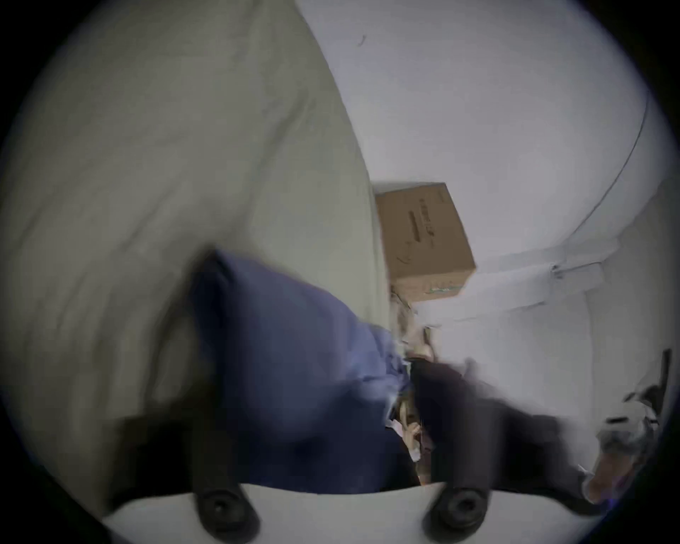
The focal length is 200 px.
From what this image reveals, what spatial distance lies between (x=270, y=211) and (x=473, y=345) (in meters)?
2.933

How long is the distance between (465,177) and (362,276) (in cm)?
116.6

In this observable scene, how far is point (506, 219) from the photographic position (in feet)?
4.549

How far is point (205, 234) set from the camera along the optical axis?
0.261 ft

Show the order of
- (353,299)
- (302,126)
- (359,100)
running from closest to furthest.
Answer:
(302,126)
(353,299)
(359,100)

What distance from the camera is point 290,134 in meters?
0.185

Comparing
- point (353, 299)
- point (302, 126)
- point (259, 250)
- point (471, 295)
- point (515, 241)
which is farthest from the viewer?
point (471, 295)

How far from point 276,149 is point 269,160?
0.075 ft

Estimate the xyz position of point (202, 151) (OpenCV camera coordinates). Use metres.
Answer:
(-0.072, -0.064, 0.077)

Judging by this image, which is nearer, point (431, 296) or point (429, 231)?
point (429, 231)

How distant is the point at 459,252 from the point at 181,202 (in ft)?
3.660

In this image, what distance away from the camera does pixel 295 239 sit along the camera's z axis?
0.559 ft

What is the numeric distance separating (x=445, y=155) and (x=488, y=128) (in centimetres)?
31.2

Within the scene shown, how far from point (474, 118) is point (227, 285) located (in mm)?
1214

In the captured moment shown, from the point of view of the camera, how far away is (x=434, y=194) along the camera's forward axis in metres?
1.112

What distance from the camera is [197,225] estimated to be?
2.99 inches

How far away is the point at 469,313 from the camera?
2.355 meters

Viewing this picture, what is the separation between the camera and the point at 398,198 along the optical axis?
118.5cm

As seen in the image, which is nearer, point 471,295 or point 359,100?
point 359,100

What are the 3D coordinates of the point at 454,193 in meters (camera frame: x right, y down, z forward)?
(0.806, -0.556, 1.201)

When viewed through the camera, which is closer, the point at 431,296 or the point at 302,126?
the point at 302,126

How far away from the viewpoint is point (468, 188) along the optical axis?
113.3 cm

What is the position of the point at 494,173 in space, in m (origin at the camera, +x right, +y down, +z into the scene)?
(1.025, -0.658, 0.970)
